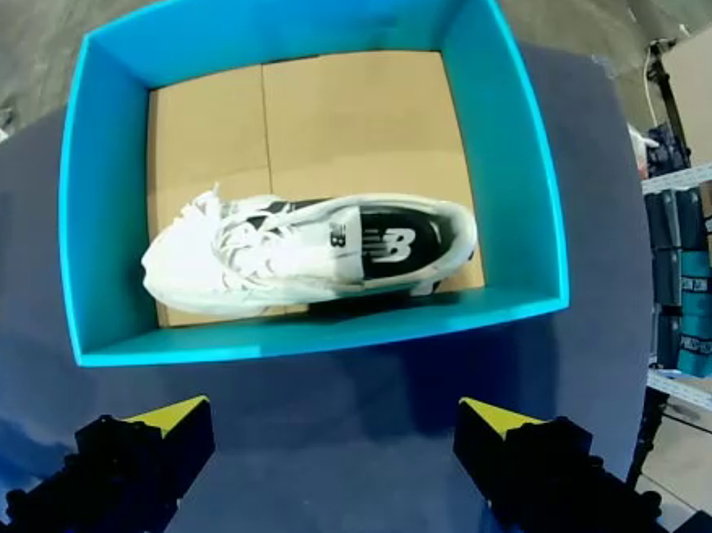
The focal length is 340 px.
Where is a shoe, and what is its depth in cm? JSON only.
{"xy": [232, 258], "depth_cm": 25.2}
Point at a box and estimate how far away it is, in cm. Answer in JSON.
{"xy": [289, 15], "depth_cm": 25.2}
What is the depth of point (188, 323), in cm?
33.5
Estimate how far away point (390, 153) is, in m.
0.34
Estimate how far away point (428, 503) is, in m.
0.35
